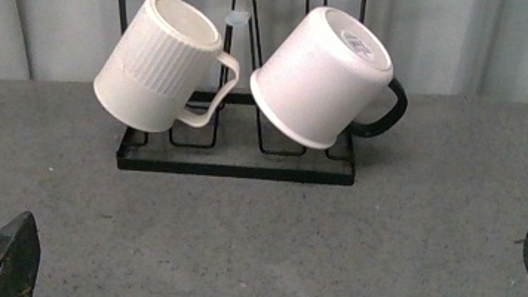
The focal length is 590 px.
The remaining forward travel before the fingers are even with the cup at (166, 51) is 358 mm.
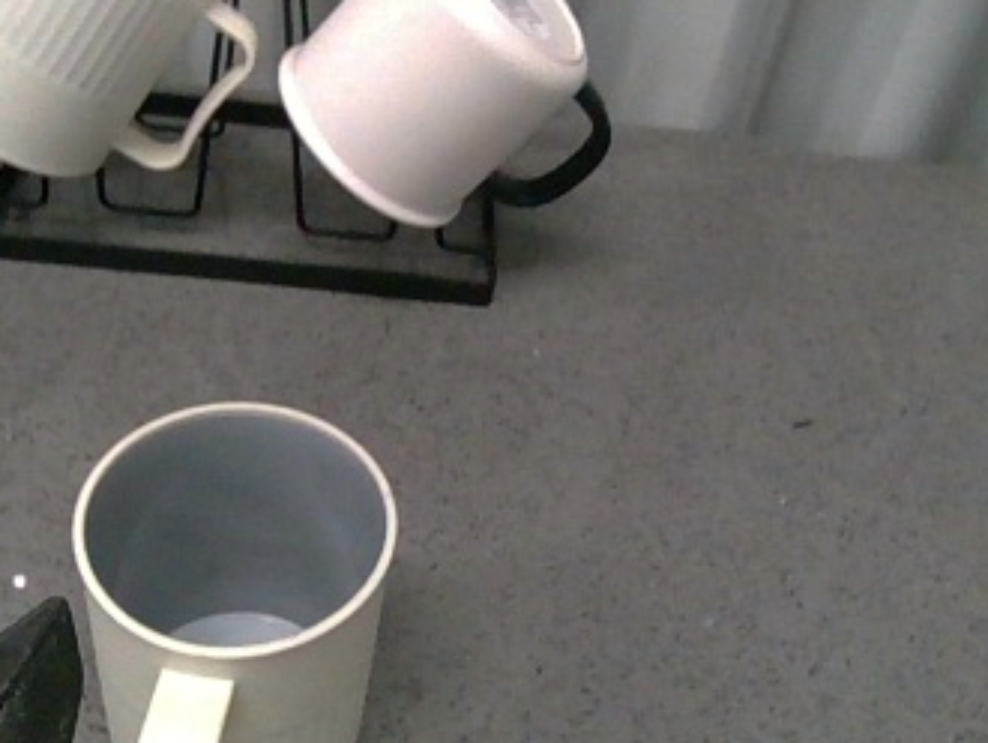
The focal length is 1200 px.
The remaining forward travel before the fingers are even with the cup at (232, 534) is 214 mm.
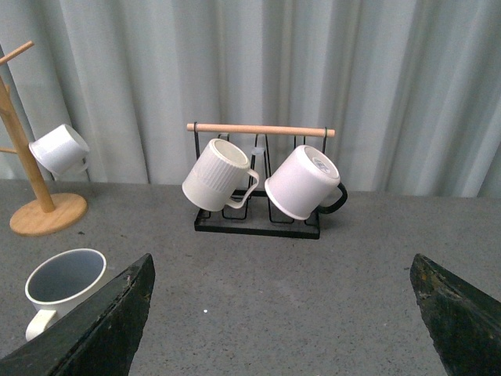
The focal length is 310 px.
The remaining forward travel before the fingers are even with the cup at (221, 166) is 358 mm.
